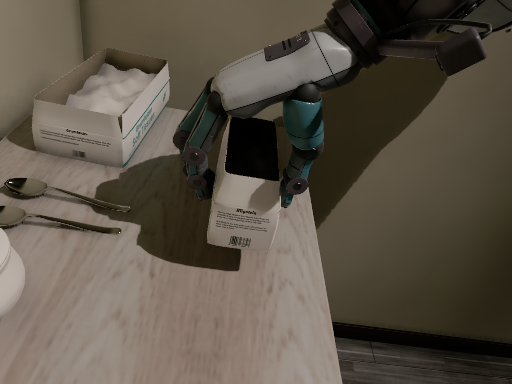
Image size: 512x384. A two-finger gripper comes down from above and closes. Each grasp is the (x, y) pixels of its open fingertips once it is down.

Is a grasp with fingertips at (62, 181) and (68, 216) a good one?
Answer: Yes

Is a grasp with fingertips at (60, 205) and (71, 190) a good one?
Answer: Yes

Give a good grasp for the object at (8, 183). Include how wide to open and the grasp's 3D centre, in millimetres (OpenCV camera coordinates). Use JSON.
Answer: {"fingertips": [[47, 210], [68, 183]], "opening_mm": 52, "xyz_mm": [-224, 5, 439]}

